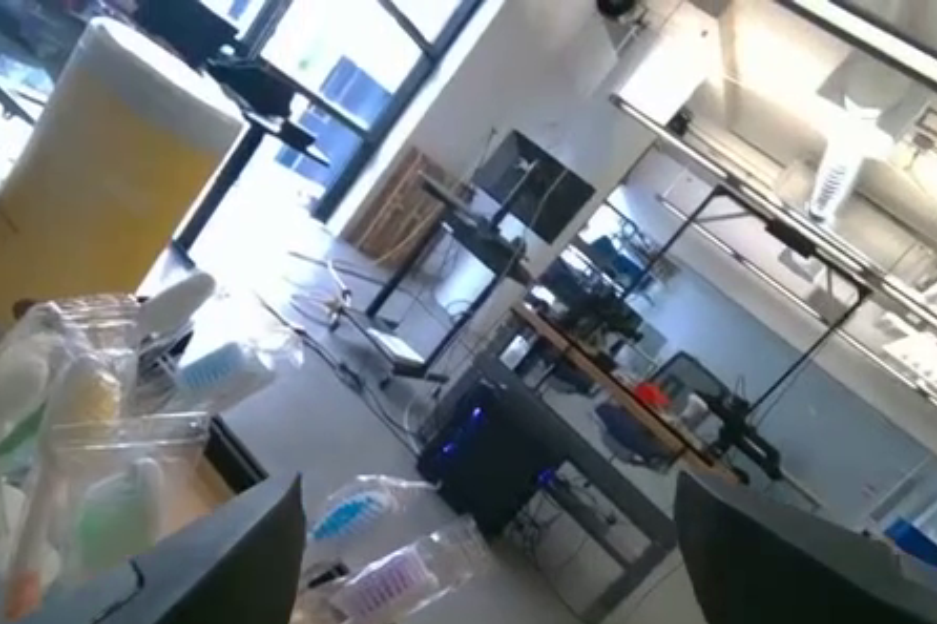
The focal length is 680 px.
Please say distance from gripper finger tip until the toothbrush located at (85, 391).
13.0 centimetres

